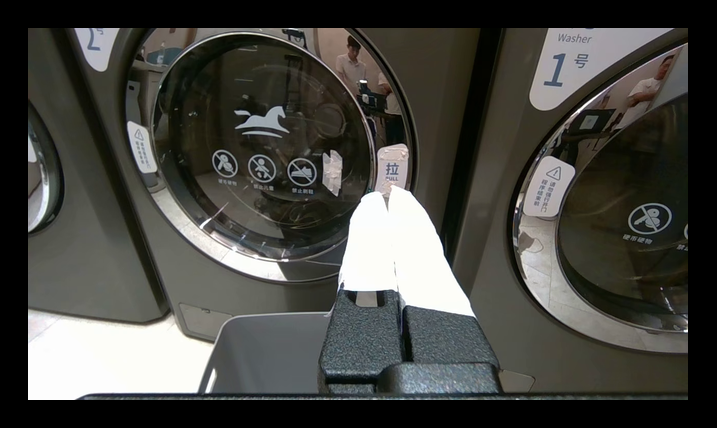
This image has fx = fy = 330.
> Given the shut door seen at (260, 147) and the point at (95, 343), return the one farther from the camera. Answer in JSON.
{"result": "point at (95, 343)"}
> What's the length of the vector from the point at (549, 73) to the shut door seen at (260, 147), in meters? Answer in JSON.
{"result_m": 0.461}
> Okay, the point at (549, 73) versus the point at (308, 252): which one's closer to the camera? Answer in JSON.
{"result": "point at (549, 73)"}
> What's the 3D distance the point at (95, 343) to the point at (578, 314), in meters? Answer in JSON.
{"result_m": 1.194}
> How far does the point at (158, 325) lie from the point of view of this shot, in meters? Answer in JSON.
{"result_m": 0.987}
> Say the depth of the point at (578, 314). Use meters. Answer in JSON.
{"result_m": 0.605}
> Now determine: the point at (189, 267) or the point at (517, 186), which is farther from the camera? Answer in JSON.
{"result": "point at (189, 267)"}
